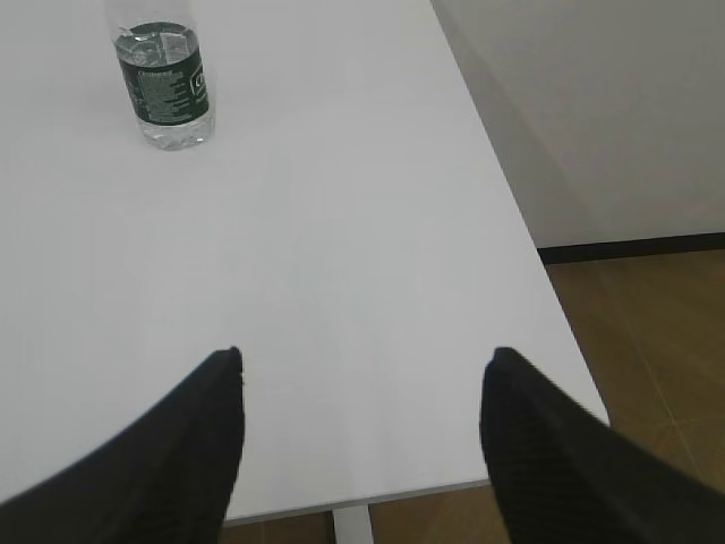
Find the distance between the pale wall at (x=589, y=102) and the camera. -> 0.926 meters
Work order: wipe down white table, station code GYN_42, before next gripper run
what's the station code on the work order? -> GYN_42
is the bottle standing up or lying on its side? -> standing upright
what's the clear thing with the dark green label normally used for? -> It's used for holding drinking water or another drink.
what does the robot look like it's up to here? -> probably reaching for a bottle on the table
Please estimate how far the point at (x=562, y=156) lies from the pale wall at (x=589, y=102). -> 0.127 meters
